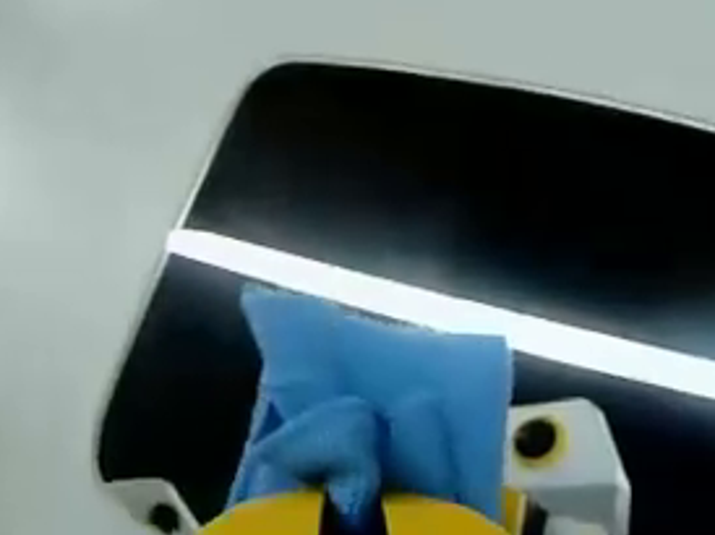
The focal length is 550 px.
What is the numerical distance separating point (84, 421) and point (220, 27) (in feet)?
0.541

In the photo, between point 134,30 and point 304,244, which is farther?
point 134,30

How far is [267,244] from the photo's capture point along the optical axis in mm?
164

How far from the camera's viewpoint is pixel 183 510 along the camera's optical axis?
146mm

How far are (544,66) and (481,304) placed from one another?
0.079 m

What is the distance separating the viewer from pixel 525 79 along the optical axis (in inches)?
6.25

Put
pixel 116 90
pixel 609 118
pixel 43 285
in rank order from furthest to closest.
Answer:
pixel 116 90
pixel 43 285
pixel 609 118

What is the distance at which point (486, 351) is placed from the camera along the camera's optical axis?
0.120 m

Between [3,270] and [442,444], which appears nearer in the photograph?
[442,444]

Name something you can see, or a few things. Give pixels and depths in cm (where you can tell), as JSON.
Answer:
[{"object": "mirror", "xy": [559, 194]}, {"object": "cloth", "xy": [364, 403], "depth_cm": 11.0}]

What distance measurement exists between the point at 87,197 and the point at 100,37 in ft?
0.316

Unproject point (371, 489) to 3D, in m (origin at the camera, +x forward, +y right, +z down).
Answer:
(0.102, 0.003, 0.043)

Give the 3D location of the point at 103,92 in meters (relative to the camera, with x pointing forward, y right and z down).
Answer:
(0.222, -0.115, -0.079)

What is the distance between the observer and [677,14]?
0.149 m

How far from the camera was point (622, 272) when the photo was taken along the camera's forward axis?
0.425ft

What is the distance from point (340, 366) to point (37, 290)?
0.149m

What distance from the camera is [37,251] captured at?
0.205 m

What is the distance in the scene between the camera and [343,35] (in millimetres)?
186
